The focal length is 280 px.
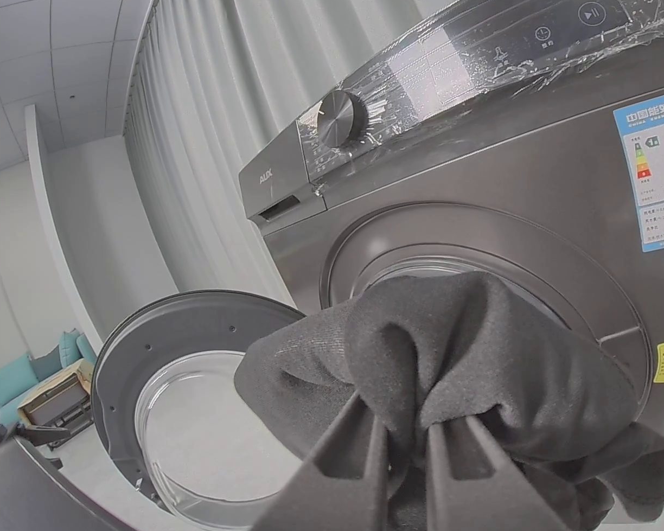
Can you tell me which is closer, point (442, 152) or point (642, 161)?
point (642, 161)

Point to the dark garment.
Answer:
[486,371]

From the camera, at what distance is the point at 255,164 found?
1.458 feet

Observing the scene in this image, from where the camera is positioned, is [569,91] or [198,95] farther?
[198,95]

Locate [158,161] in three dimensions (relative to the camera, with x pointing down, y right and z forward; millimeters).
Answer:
(-955, -1768, 2567)

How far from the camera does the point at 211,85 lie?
4.482ft

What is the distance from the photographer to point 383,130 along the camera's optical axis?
0.786 feet

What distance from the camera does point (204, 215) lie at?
6.680 ft

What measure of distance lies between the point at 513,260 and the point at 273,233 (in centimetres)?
37.7

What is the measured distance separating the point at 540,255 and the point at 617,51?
6.79 inches

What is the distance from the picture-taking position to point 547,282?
0.686 feet

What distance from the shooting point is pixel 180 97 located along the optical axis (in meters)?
1.726

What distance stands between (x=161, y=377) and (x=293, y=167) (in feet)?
1.184

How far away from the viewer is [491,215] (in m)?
0.216

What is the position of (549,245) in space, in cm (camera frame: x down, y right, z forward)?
(-1.1, 17.9, 19.0)

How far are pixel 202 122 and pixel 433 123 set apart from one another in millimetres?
1780

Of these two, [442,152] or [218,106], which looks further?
[218,106]

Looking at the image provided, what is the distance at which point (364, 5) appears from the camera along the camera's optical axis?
64.8cm
